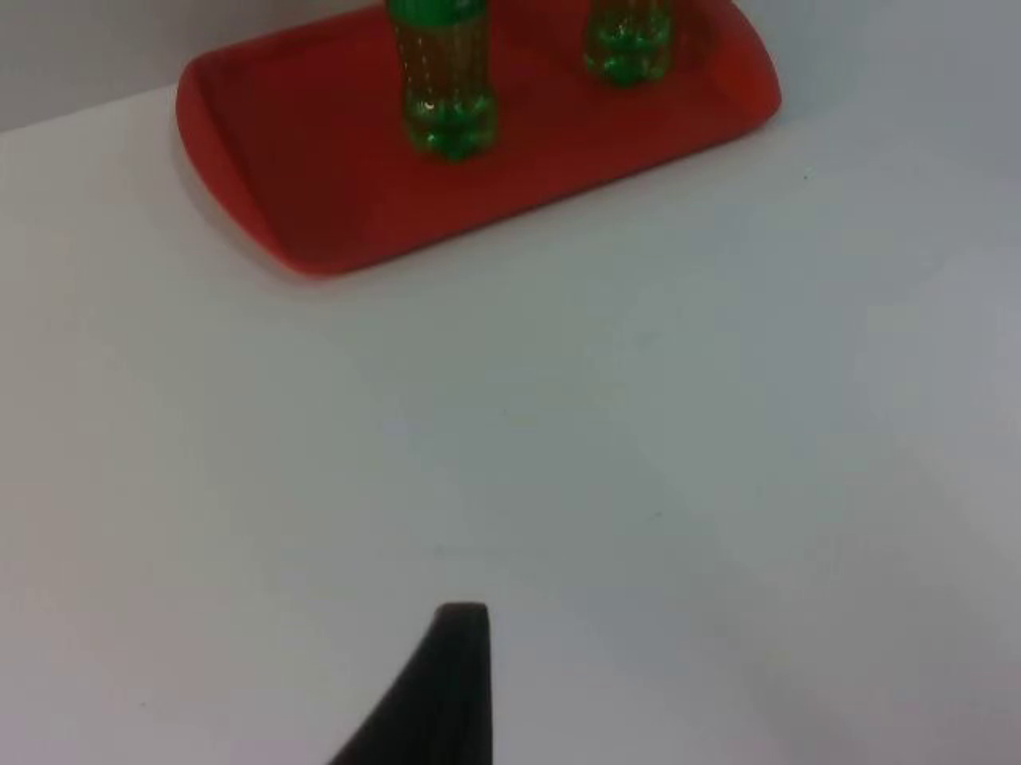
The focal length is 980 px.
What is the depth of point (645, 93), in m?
0.674
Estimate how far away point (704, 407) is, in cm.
50.4
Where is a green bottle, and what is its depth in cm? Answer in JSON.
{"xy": [449, 96], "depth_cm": 60.3}
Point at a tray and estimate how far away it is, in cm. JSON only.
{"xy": [289, 115], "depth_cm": 67.0}
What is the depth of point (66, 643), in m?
0.432
